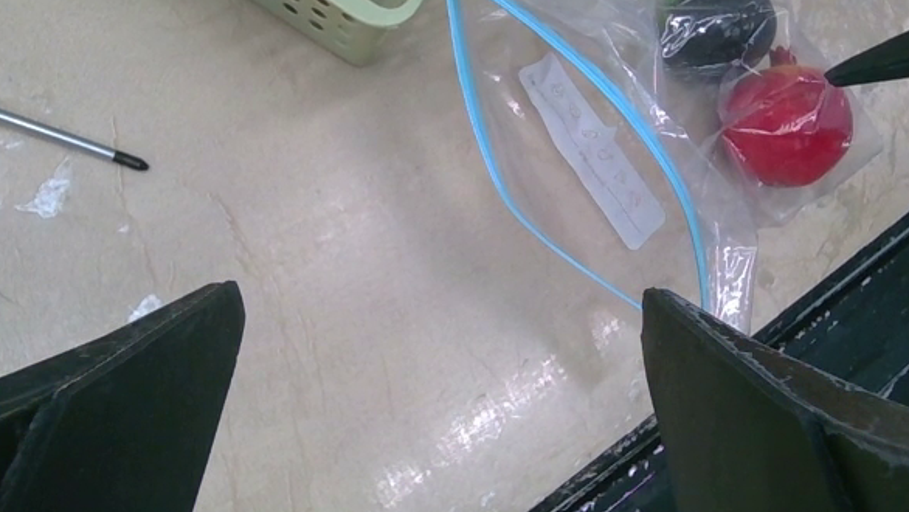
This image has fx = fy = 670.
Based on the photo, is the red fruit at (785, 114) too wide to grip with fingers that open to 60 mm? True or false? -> true
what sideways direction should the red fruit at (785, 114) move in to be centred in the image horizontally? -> left
